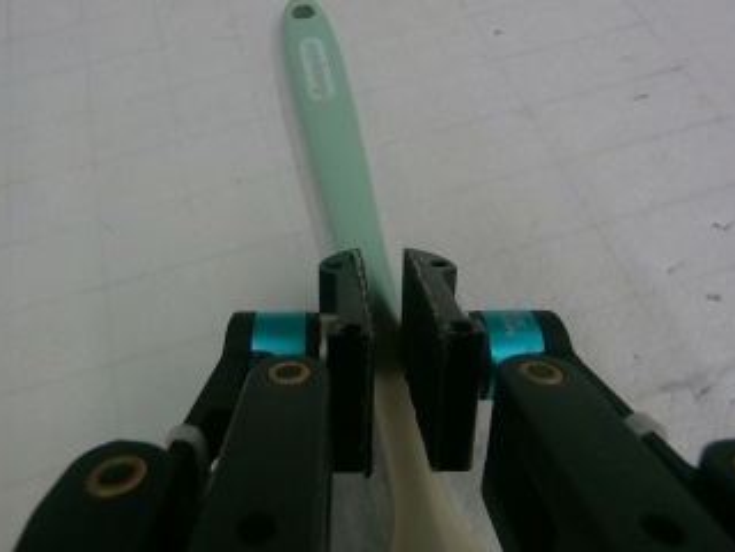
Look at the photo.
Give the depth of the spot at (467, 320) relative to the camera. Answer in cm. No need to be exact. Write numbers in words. eight centimetres
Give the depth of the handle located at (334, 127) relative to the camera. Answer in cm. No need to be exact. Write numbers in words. fourteen centimetres
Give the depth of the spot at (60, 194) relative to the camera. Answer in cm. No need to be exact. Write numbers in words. thirteen centimetres
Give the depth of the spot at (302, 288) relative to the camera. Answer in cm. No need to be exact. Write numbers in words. twelve centimetres
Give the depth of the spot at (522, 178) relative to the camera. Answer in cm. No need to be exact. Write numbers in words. thirteen centimetres
